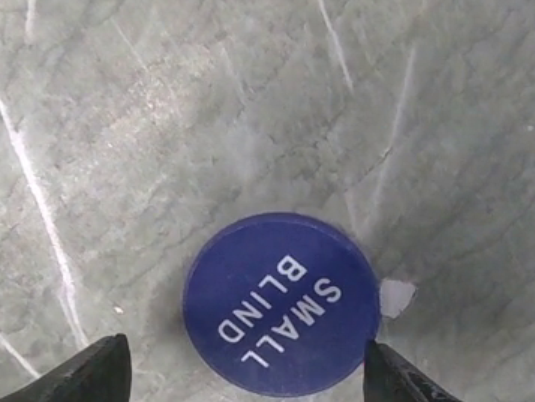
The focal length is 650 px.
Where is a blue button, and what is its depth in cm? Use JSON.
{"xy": [279, 287], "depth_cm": 15.3}
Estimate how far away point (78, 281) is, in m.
0.162
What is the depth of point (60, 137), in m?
0.149
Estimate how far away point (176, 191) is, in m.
0.151
